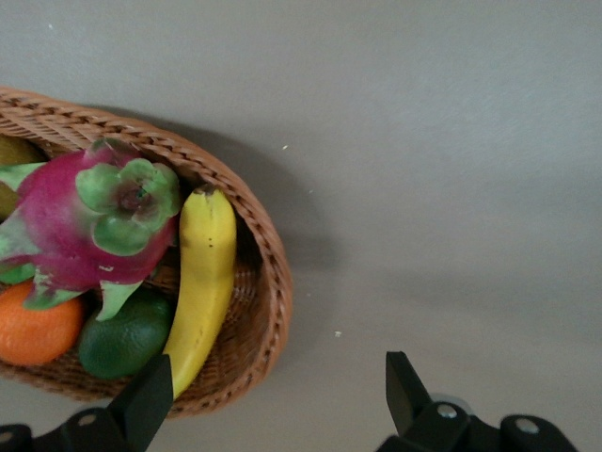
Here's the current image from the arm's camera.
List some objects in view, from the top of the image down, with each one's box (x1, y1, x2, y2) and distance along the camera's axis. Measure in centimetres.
brown wicker basket: [0, 86, 292, 417], 28.0 cm
pink dragon fruit: [0, 138, 181, 320], 19.5 cm
yellow banana: [164, 186, 236, 400], 22.4 cm
orange fruit: [0, 281, 85, 365], 25.8 cm

